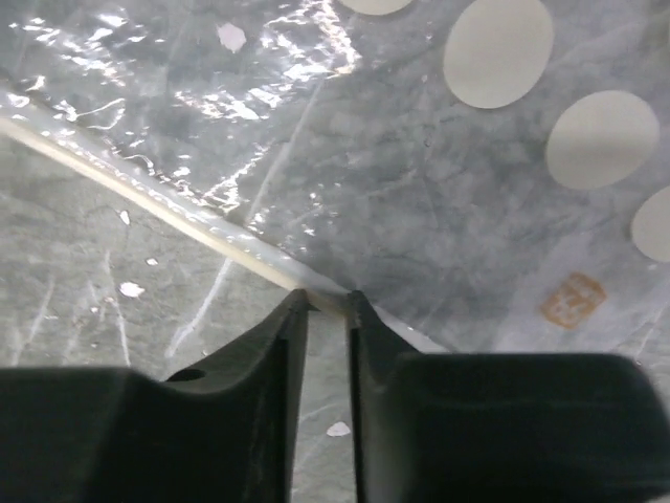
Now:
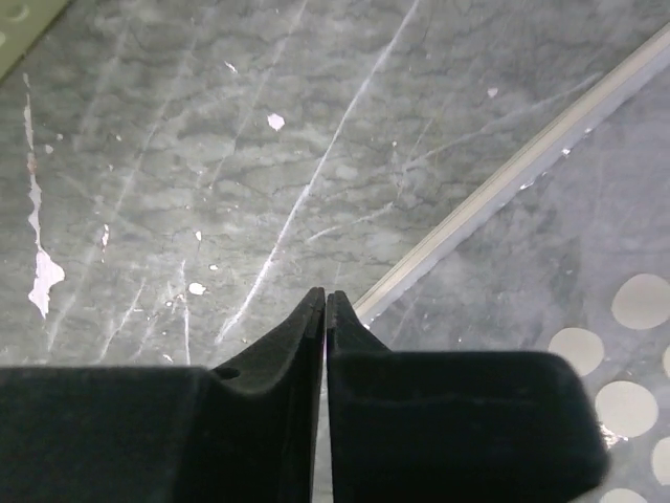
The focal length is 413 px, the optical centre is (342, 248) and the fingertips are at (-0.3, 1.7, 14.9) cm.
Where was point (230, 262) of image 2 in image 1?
[176, 255]
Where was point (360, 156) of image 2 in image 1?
[368, 96]
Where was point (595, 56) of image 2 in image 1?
out of view
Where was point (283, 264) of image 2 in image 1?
[253, 257]
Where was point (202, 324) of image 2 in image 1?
[145, 334]
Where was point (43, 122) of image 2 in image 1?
out of view
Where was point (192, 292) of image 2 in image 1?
[125, 295]
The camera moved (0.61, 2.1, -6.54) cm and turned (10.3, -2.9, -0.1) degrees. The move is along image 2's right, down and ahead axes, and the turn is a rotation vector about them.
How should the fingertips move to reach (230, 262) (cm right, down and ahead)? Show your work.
Match in image 1: (176, 255)
Lens distortion: small
Without the rotation = (176, 255) rotated by (-10.3, 2.9, 0.1) degrees = (197, 329)
Parallax in y = 329 - 262 = 67 px
Pixels from centre = 329 - 248 = 81 px
Depth = (focal length * move down - pixels from centre * move ahead) / parallax = (413 * 2.1 - 81 * (-6.54)) / 67 = (867.3 - (-529.74)) / 67 = 1397.04 / 67 = 20.9 cm
Right of the camera = (x - centre x) * depth / focal length = (230 - 342) * 20.9 / 413 = -5.7 cm
Down from the camera = (y - centre y) * depth / focal length = (262 - 248) * 20.9 / 413 = 0.7 cm
From the fingertips = (right, down, depth) - fingertips = (-5.7, 0.7, 20.9) - (-0.3, 1.7, 14.9) = (-5.4, -1.0, 6.0) cm
Between the fingers? no
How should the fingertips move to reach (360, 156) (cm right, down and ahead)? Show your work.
Match in image 1: (368, 96)
Lens distortion: small
Without the rotation = (368, 96) rotated by (-10.3, 2.9, 0.1) degrees = (388, 175)
Parallax in x = 388 - 360 = 28 px
Pixels from centre = 388 - 342 = 46 px
Depth = (focal length * move right - pixels from centre * move ahead) / parallax = (413 * 0.61 - 46 * (-6.54)) / 28 = (251.93 - (-300.84)) / 28 = 552.77 / 28 = 19.7 cm
Right of the camera = (x - centre x) * depth / focal length = (360 - 342) * 19.7 / 413 = 0.9 cm
Down from the camera = (y - centre y) * depth / focal length = (156 - 248) * 19.7 / 413 = -4.4 cm
From the fingertips = (right, down, depth) - fingertips = (0.9, -4.4, 19.7) - (-0.3, 1.7, 14.9) = (1.2, -6.1, 4.8) cm
Between the fingers? no
